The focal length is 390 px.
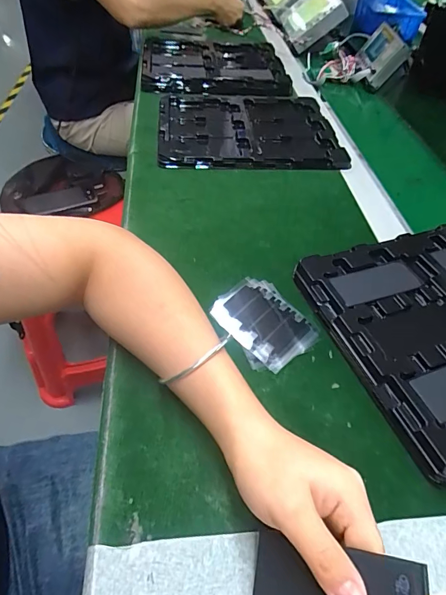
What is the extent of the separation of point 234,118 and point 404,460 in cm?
56.1

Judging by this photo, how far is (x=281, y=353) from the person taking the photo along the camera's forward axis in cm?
34.8

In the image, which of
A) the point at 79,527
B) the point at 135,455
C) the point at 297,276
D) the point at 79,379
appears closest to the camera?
the point at 135,455

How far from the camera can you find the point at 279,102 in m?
0.671

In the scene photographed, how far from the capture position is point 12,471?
45.2cm

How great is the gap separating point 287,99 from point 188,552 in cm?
70.5

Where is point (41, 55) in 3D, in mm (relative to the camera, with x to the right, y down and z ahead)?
(-454, -606, 925)

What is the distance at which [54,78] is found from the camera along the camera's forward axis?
964mm

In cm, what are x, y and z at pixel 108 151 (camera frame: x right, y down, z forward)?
(-32.5, -41.3, 106.4)

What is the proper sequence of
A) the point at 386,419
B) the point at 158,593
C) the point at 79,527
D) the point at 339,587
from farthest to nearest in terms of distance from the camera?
1. the point at 79,527
2. the point at 386,419
3. the point at 158,593
4. the point at 339,587

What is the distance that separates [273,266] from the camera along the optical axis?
414 mm

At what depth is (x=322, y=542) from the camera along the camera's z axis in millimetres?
201

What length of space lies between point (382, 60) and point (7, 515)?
2.981 ft

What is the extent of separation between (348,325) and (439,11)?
3.323ft

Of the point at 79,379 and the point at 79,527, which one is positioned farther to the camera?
the point at 79,379

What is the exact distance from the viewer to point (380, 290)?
37.7cm

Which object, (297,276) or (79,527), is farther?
(79,527)

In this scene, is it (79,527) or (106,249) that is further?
(79,527)

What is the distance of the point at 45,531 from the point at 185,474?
0.250 meters

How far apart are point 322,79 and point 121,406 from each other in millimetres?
764

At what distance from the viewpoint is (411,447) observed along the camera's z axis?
302 millimetres

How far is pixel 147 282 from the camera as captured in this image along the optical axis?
0.999 feet

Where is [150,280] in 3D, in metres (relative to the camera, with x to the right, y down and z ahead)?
(-0.058, -0.014, 0.307)
